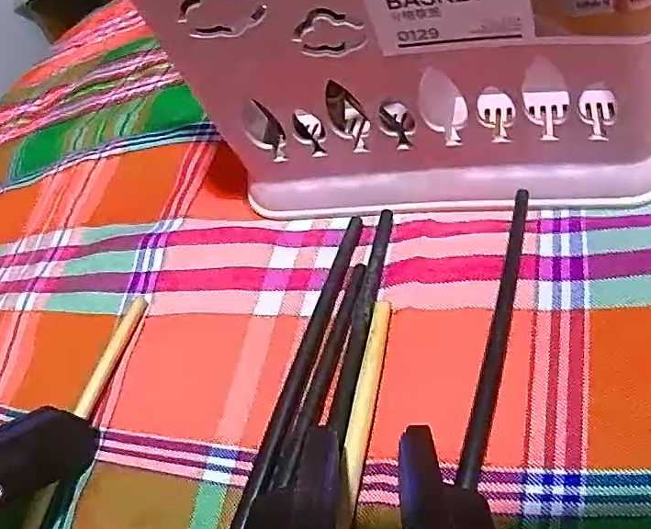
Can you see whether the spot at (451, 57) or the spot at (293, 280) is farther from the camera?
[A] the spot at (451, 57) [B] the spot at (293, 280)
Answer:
[B]
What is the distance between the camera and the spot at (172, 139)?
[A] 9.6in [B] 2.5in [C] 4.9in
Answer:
[A]
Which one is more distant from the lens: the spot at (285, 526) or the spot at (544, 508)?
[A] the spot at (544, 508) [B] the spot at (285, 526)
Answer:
[A]
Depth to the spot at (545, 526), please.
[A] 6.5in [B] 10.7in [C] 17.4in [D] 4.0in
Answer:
[D]
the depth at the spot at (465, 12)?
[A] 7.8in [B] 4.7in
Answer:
[B]
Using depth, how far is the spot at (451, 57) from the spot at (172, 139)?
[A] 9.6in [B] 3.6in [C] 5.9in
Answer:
[C]
